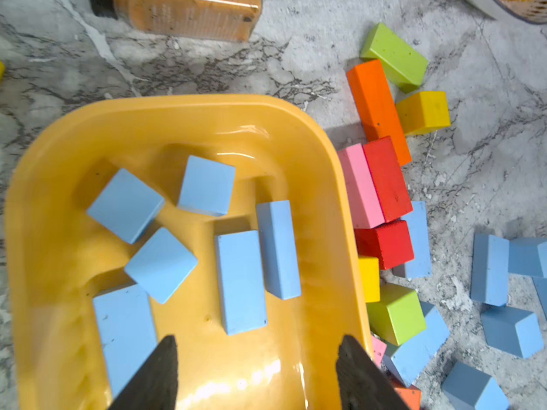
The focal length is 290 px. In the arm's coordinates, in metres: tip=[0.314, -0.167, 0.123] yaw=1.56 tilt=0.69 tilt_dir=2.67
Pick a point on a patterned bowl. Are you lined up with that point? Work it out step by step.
Patterned bowl: at (542, 10)
Spot straight below the gripper: (198, 287)
Gap right in the picture ≈ 0.358 m
Gap up in the picture ≈ 0.251 m
Picture right, in the arm's axes = (cos(yaw), sin(yaw)) = (cos(1.56), sin(1.56)) = (0.011, 1.000)
Picture up, in the arm's axes = (-sin(yaw), cos(yaw)) = (-1.000, 0.011)
Move = gap right × picture right + gap up × picture up = 0.358 × (0.011, 1.000) + 0.251 × (-1.000, 0.011) = (-0.247, 0.361) m
Goal = tip + move = (0.314, -0.167) + (-0.247, 0.361) = (0.067, 0.194) m
Distance to move = √((-0.247)² + 0.361²) = 0.437 m
Lined up (within 0.02 m)? 0.437 ≥ 0.02, so no
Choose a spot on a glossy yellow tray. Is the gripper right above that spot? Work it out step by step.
Glossy yellow tray: at (257, 379)
Spot straight below the gripper: (198, 287)
Gap right in the picture ≈ 0.041 m
Gap up in the picture ≈ -0.061 m
Picture right, in the arm's axes = (cos(yaw), sin(yaw)) = (cos(1.56), sin(1.56)) = (0.011, 1.000)
Picture up, in the arm's axes = (-sin(yaw), cos(yaw)) = (-1.000, 0.011)
Move = gap right × picture right + gap up × picture up = 0.041 × (0.011, 1.000) + (-0.061) × (-1.000, 0.011) = (0.061, 0.040) m
Goal = tip + move = (0.314, -0.167) + (0.061, 0.040) = (0.375, -0.127) m
Distance to move = √(0.061² + 0.040²) = 0.073 m
Lined up (within 0.02 m)? 0.073 ≥ 0.02, so no
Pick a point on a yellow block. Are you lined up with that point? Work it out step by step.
Yellow block: at (370, 278)
Spot straight below the gripper: (198, 287)
Gap right in the picture ≈ 0.117 m
Gap up in the picture ≈ 0.002 m
Picture right, in the arm's axes = (cos(yaw), sin(yaw)) = (cos(1.56), sin(1.56)) = (0.011, 1.000)
Picture up, in the arm's axes = (-sin(yaw), cos(yaw)) = (-1.000, 0.011)
Move = gap right × picture right + gap up × picture up = 0.117 × (0.011, 1.000) + 0.002 × (-1.000, 0.011) = (-0.001, 0.117) m
Goal = tip + move = (0.314, -0.167) + (-0.001, 0.117) = (0.313, -0.050) m
Distance to move = √((-0.001)² + 0.117²) = 0.117 m
Lined up (within 0.02 m)? 0.117 ≥ 0.02, so no
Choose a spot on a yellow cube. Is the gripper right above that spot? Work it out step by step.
Yellow cube: at (423, 110)
Spot straight below the gripper: (198, 287)
Gap right in the picture ≈ 0.178 m
Gap up in the picture ≈ 0.125 m
Picture right, in the arm's axes = (cos(yaw), sin(yaw)) = (cos(1.56), sin(1.56)) = (0.011, 1.000)
Picture up, in the arm's axes = (-sin(yaw), cos(yaw)) = (-1.000, 0.011)
Move = gap right × picture right + gap up × picture up = 0.178 × (0.011, 1.000) + 0.125 × (-1.000, 0.011) = (-0.123, 0.179) m
Goal = tip + move = (0.314, -0.167) + (-0.123, 0.179) = (0.191, 0.012) m
Distance to move = √((-0.123)² + 0.179²) = 0.217 m
Lined up (within 0.02 m)? 0.217 ≥ 0.02, so no
